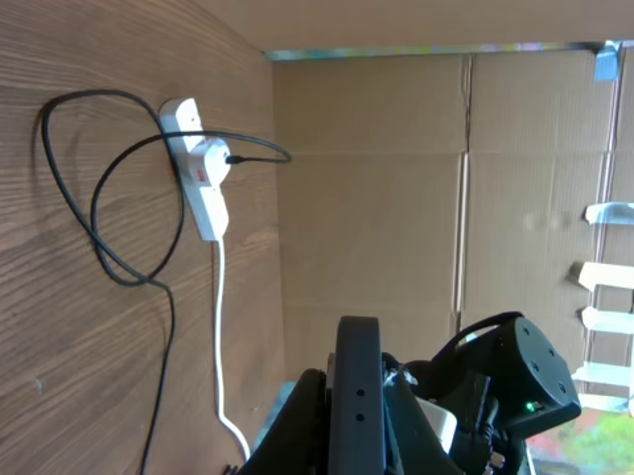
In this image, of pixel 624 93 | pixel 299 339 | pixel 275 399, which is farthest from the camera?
pixel 299 339

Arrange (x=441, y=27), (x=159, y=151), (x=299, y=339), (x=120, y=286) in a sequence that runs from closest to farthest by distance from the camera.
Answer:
1. (x=120, y=286)
2. (x=159, y=151)
3. (x=441, y=27)
4. (x=299, y=339)

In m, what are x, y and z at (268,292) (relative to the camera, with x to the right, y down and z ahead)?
(-0.110, 0.127, 0.997)

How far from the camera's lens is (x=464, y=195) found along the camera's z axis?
985mm

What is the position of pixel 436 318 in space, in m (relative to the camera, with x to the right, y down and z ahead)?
(0.299, 0.203, 1.061)

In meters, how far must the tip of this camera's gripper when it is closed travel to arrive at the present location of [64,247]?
0.365

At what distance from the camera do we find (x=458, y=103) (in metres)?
0.943

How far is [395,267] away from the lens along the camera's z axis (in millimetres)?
1053

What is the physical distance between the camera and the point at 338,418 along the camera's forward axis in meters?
0.074

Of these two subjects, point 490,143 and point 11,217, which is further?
point 490,143

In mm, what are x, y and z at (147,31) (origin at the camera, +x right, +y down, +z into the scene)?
(-198, -241, 505)

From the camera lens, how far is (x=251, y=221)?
87.8 centimetres

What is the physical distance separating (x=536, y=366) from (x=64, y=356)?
1.244 feet

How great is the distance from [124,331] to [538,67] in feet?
3.043

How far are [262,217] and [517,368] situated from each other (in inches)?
29.64

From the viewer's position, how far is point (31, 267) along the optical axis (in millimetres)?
348

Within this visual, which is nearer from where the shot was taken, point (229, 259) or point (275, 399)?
point (229, 259)

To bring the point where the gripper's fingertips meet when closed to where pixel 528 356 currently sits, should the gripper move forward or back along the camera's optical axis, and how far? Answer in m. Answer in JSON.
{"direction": "forward", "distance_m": 0.152}

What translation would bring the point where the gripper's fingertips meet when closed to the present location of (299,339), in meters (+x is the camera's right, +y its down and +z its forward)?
(-0.049, 0.236, 1.038)

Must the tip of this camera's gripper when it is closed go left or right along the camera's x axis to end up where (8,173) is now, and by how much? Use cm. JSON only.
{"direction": "left", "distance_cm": 23.4}

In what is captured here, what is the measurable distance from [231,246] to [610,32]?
0.815m

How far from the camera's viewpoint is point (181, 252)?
23.27 inches

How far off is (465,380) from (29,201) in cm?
35.2

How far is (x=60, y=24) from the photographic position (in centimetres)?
37.7

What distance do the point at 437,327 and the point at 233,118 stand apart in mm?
697

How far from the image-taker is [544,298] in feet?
3.272

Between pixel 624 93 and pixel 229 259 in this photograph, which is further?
pixel 624 93
